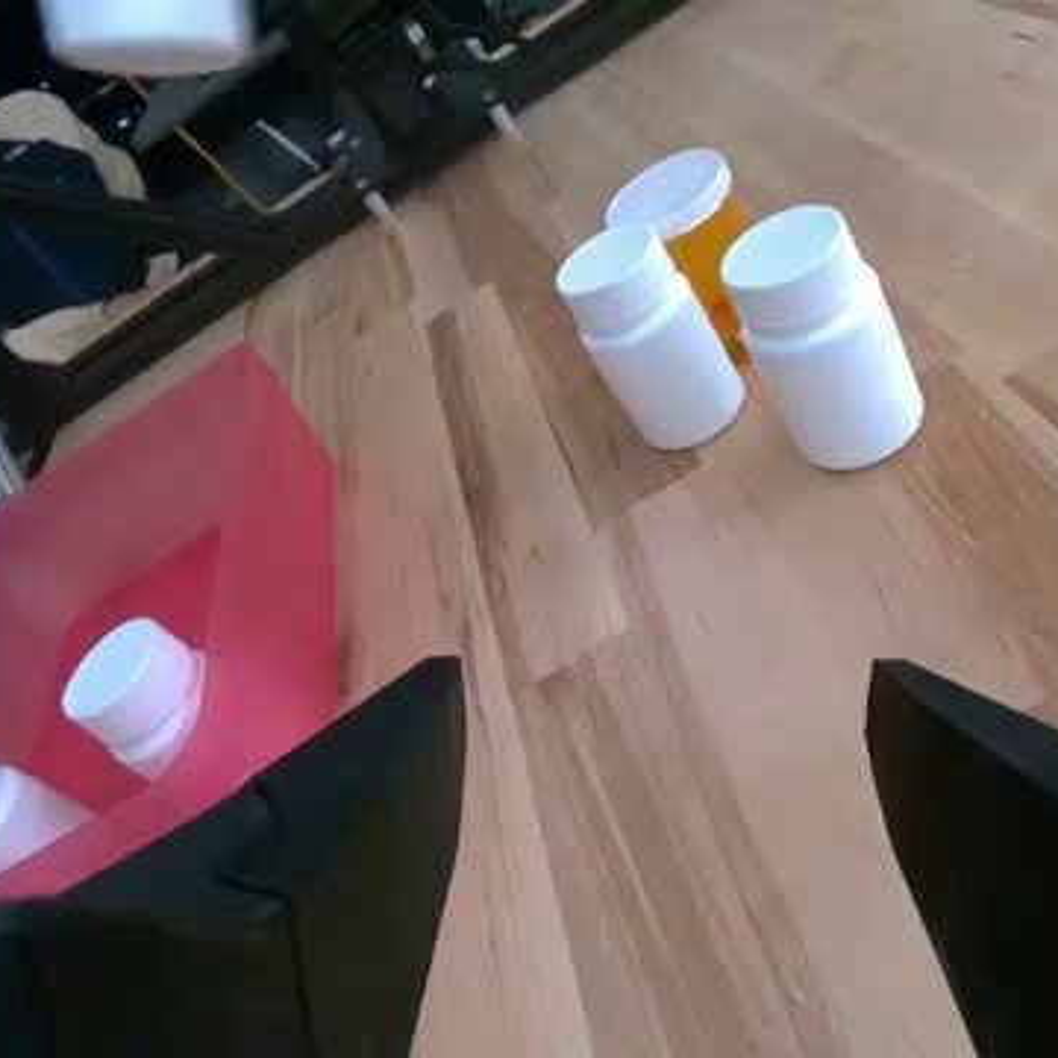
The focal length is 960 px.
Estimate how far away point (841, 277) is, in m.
0.25
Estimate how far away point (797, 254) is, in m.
0.25
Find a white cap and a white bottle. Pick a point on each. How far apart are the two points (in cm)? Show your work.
White cap: pixel (674, 195), depth ≈ 31.9 cm
White bottle: pixel (824, 342), depth ≈ 25.7 cm
Difference across the image ≈ 7.1 cm
Depth difference = 31.9 - 25.7 = 6.2 cm
Straight-line distance = √(difference across the image² + depth difference²) = √(7.1² + 6.2²) = 9.4 cm
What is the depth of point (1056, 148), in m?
0.34
